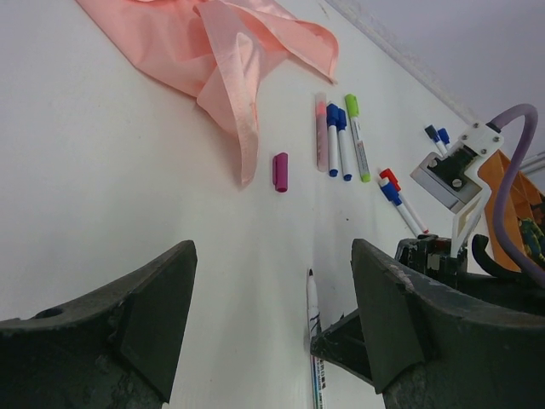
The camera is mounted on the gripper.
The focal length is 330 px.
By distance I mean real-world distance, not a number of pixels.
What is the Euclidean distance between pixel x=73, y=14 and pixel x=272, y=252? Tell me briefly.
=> Close to 25.5 centimetres.
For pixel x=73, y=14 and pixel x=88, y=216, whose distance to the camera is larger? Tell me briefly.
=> That's pixel x=73, y=14.
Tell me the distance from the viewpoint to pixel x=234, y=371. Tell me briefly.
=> Pixel x=234, y=371 sits about 23.3 centimetres away.
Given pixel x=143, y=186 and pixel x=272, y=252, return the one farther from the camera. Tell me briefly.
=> Pixel x=272, y=252 sits farther back.
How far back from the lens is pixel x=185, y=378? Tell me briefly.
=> Approximately 21.2 centimetres.
